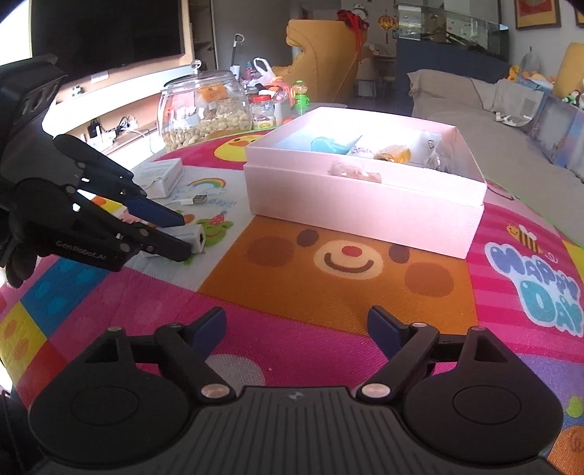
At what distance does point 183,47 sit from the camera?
2044mm

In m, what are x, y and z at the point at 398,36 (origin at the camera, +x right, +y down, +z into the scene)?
(0.846, -1.719, 1.620)

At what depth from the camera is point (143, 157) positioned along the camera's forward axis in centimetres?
200.6

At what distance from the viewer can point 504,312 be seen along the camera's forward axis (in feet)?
0.487

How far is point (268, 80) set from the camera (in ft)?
3.687

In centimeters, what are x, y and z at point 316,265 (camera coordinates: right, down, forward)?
(1.6, 1.4, 20.3)

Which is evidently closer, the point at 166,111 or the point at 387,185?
the point at 387,185

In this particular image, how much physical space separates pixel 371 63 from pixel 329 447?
405.9cm

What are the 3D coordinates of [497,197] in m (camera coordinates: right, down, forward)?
(0.264, -0.064, 0.280)

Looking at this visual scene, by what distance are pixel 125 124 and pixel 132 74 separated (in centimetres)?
47.1

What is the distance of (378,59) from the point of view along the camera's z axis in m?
3.246

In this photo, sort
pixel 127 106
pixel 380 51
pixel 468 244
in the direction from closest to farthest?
1. pixel 468 244
2. pixel 127 106
3. pixel 380 51

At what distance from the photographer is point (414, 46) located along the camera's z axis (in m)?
1.537

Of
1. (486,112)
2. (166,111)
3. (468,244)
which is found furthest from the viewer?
(486,112)

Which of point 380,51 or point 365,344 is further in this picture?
point 380,51

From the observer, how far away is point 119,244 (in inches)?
5.59

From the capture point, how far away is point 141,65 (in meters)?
1.740

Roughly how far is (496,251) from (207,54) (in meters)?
3.318

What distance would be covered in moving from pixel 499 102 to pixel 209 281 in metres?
2.052

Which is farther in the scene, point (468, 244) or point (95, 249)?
point (468, 244)

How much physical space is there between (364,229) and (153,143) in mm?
2442

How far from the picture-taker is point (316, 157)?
20.2 centimetres
